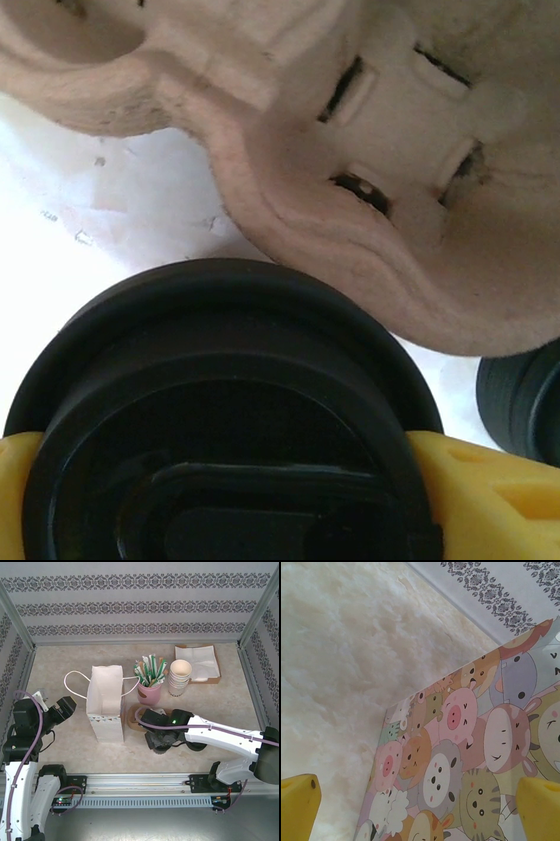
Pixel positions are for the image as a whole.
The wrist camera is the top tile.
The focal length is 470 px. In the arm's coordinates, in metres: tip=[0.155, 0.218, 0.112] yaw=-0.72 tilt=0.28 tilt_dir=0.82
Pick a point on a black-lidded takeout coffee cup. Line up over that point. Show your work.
Black-lidded takeout coffee cup: pixel (223, 381)
Going straight down, the gripper lands at: (225, 457)
Gap right in the picture ~ 0.000 m
Gap up in the picture ~ 0.020 m
Picture right, in the arm's axes = (cos(yaw), sin(yaw)) = (cos(-0.72), sin(-0.72)) = (0.752, -0.659)
Picture up, in the arm's axes = (-sin(yaw), cos(yaw)) = (0.659, 0.752)
Move = gap right * picture right + gap up * picture up = 0.000 * (0.752, -0.659) + 0.020 * (0.659, 0.752) = (0.013, 0.015) m
Target = tip + move = (0.155, 0.218) + (0.013, 0.015) = (0.168, 0.233) m
Length of the move = sqrt(0.013**2 + 0.015**2) = 0.01985 m
Lined up to begin with (within 0.02 m)? 0.01985 < 0.02, so yes
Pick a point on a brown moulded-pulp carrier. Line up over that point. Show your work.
Brown moulded-pulp carrier: pixel (412, 194)
Going straight down, the gripper lands at: (225, 457)
Gap right in the picture ~ 0.059 m
Gap up in the picture ~ 0.051 m
Picture right, in the arm's axes = (cos(yaw), sin(yaw)) = (cos(-0.72), sin(-0.72)) = (0.752, -0.659)
Picture up, in the arm's axes = (-sin(yaw), cos(yaw)) = (0.659, 0.752)
Move = gap right * picture right + gap up * picture up = 0.059 * (0.752, -0.659) + 0.051 * (0.659, 0.752) = (0.078, -0.001) m
Target = tip + move = (0.155, 0.218) + (0.078, -0.001) = (0.233, 0.217) m
Length of the move = sqrt(0.078**2 + (-0.001)**2) = 0.078 m
Lined up to begin with (within 0.02 m)? 0.078 >= 0.02, so no
